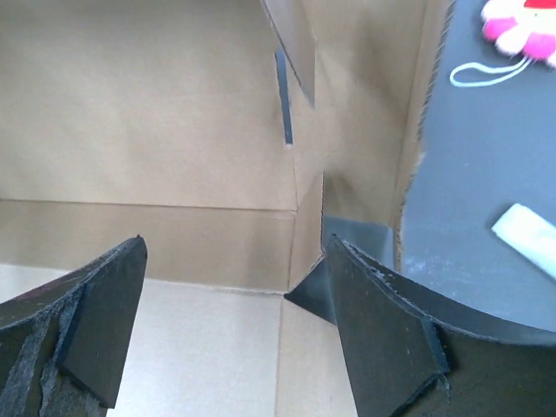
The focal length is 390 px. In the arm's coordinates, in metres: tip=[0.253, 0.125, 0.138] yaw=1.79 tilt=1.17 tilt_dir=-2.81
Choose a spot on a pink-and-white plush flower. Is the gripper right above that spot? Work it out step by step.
Pink-and-white plush flower: pixel (521, 15)
Where the gripper would land: (283, 271)
Error right in the image ≈ 0.160 m
Error up in the image ≈ 0.157 m
Image right, in the arm's axes = (cos(yaw), sin(yaw)) = (cos(1.79), sin(1.79)) = (-0.217, 0.976)
Image up, in the arm's axes = (-sin(yaw), cos(yaw)) = (-0.976, -0.217)
Move = error right × image right + error up × image up = 0.160 × (-0.217, 0.976) + 0.157 × (-0.976, -0.217) = (-0.188, 0.122) m
New position = tip + move = (0.253, 0.125) + (-0.188, 0.122) = (0.065, 0.247) m
Distance to move = √((-0.188)² + 0.122²) = 0.224 m
Lined up (within 0.02 m)? 0.224 ≥ 0.02, so no
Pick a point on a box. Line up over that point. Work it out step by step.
Box: pixel (105, 102)
Where the gripper would land: (283, 271)
Error right in the image ≈ -0.086 m
Error up in the image ≈ 0.088 m
Image right, in the arm's axes = (cos(yaw), sin(yaw)) = (cos(1.79), sin(1.79)) = (-0.217, 0.976)
Image up, in the arm's axes = (-sin(yaw), cos(yaw)) = (-0.976, -0.217)
Move = error right × image right + error up × image up = -0.086 × (-0.217, 0.976) + 0.088 × (-0.976, -0.217) = (-0.067, -0.103) m
New position = tip + move = (0.253, 0.125) + (-0.067, -0.103) = (0.186, 0.022) m
Distance to move = √((-0.067)² + (-0.103)²) = 0.123 m
Lined up before the move (within 0.02 m)? 0.123 ≥ 0.02, so no
